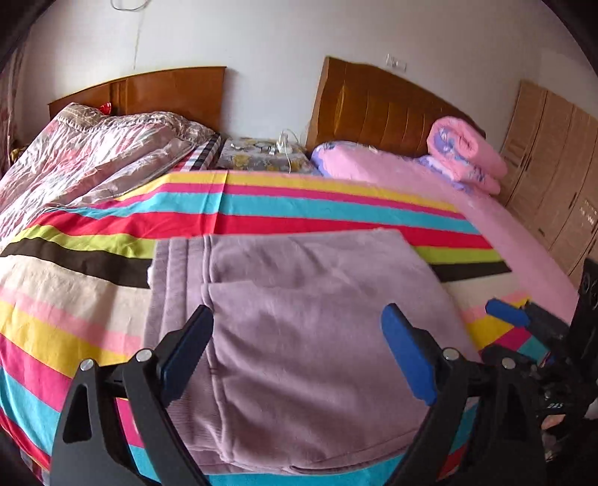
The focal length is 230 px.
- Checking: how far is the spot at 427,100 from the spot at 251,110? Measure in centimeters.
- 127.8 centimeters
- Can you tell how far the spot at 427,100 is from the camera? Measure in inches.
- 50.0 inches
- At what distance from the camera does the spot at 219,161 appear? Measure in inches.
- 42.9 inches
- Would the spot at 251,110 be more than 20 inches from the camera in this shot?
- Yes
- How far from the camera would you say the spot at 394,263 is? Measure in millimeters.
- 265 millimeters
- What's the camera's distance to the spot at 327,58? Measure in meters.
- 1.088 meters
